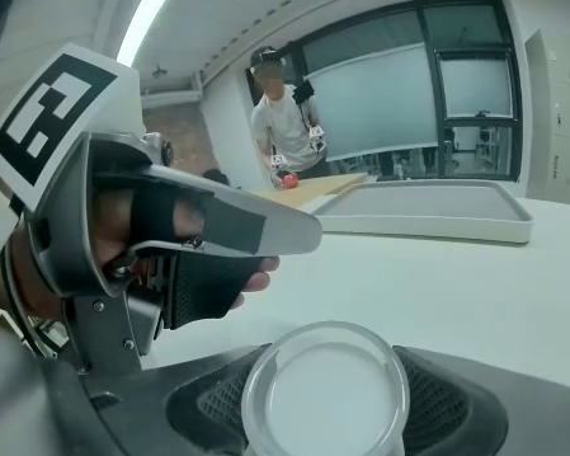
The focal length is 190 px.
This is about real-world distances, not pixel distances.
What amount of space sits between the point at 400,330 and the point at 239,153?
11.525 feet

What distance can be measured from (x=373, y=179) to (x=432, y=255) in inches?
91.89

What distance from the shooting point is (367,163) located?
233.6cm

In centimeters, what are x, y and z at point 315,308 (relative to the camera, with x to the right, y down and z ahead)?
(2.9, 8.2, 18.5)

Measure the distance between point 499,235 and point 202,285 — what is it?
0.329 m

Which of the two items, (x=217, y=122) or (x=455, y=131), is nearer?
(x=455, y=131)

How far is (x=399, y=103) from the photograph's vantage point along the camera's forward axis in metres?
1.779

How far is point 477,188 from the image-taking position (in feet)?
0.965

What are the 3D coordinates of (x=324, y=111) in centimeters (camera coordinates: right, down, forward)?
(46.2, -159.7, 241.2)

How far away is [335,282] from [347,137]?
2.611 m

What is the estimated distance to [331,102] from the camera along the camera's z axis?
7.523 ft

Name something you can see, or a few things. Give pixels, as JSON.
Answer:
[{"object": "cup", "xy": [324, 407]}, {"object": "tray", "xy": [428, 214]}]

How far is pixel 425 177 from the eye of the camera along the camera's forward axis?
6.187 ft

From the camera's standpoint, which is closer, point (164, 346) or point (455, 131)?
point (164, 346)

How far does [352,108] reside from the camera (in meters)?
2.161

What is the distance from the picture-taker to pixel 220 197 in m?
0.096

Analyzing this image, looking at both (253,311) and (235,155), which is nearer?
(253,311)

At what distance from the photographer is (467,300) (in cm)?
11.5
